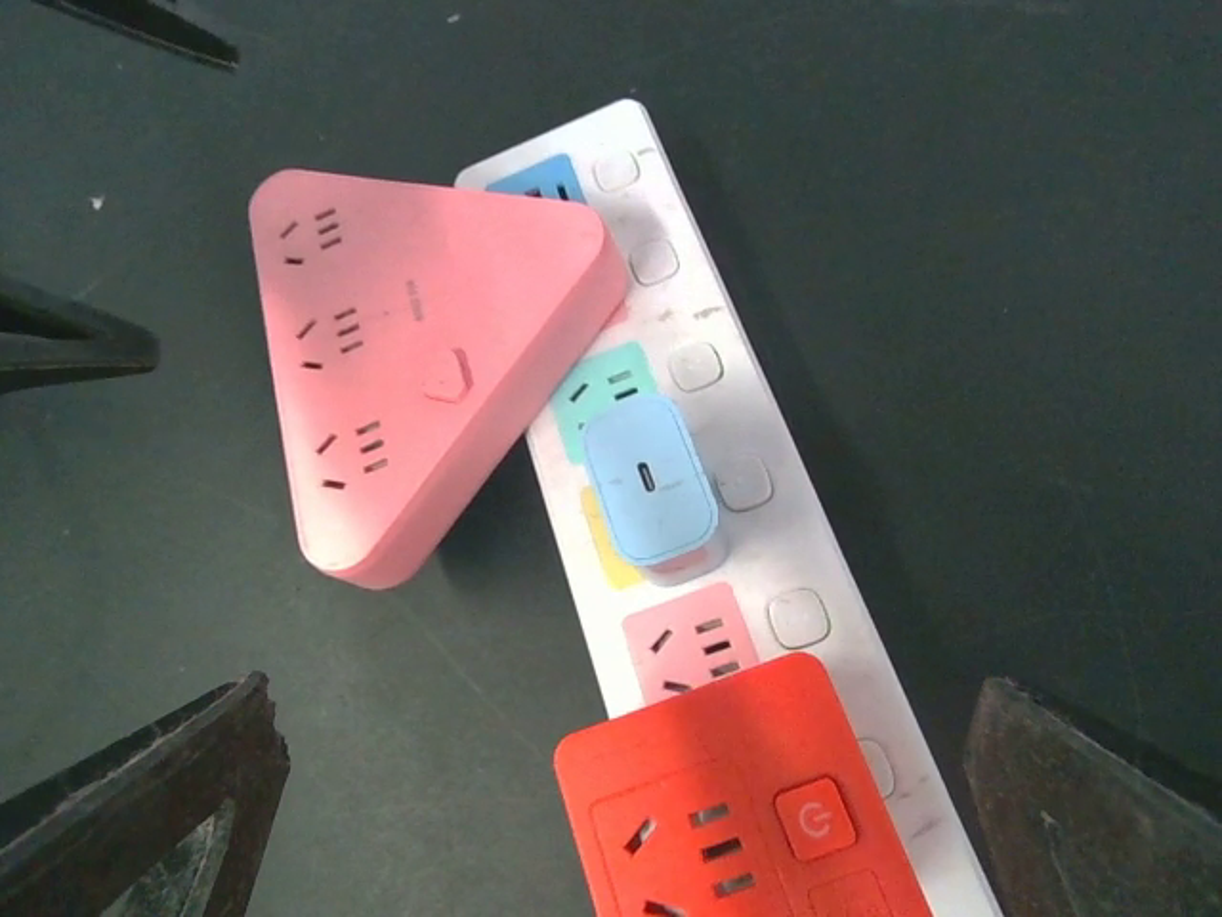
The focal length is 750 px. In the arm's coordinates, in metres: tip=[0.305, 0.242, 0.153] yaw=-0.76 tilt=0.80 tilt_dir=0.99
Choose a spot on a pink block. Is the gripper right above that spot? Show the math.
Pink block: at (430, 310)
Where the gripper would land: (678, 719)
Error right in the picture ~ -0.075 m
Error up in the picture ~ 0.119 m
Picture right, in the arm's axes = (cos(yaw), sin(yaw)) = (cos(-0.76), sin(-0.76)) = (0.725, -0.689)
Picture up, in the arm's axes = (-sin(yaw), cos(yaw)) = (0.689, 0.725)
Move = error right * picture right + error up * picture up = -0.075 * (0.725, -0.689) + 0.119 * (0.689, 0.725) = (0.028, 0.138) m
Target = tip + move = (0.305, 0.242) + (0.028, 0.138) = (0.333, 0.380) m
Distance to move = sqrt(0.028**2 + 0.138**2) = 0.141 m
Lined up (within 0.02 m)? 0.141 >= 0.02, so no
